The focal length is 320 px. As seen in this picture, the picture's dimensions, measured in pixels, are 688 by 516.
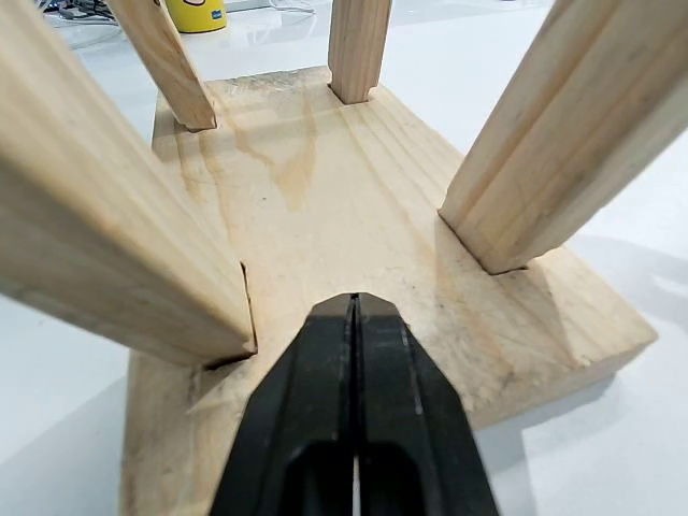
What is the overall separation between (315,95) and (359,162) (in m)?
0.098

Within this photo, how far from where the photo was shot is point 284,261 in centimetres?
12.2

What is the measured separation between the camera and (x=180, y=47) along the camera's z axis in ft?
0.549

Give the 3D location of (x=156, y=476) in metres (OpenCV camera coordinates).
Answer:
(-0.047, 0.048, 0.079)

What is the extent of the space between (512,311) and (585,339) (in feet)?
0.075

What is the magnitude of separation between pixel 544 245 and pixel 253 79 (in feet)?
0.775

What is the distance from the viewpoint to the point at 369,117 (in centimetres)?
21.0

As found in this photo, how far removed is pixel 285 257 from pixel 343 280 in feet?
0.083

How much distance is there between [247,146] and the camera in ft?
0.583

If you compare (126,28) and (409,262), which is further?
(126,28)

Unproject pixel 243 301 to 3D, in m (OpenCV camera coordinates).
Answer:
(-0.034, 0.006, 0.102)

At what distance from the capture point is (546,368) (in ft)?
0.324

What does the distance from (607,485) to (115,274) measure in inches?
5.64

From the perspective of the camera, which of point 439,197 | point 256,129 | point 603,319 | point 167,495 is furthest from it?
point 256,129

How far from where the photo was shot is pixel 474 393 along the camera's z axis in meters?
0.089

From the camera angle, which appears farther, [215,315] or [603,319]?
[603,319]

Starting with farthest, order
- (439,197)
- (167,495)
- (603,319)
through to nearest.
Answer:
1. (439,197)
2. (603,319)
3. (167,495)

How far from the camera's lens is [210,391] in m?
0.092

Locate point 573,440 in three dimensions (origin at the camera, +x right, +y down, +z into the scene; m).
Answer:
(0.073, 0.052, 0.107)

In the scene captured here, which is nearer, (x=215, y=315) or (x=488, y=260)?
(x=215, y=315)

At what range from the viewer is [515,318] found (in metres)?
0.109

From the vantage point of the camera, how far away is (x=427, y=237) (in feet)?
0.426

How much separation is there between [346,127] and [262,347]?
14.6 centimetres
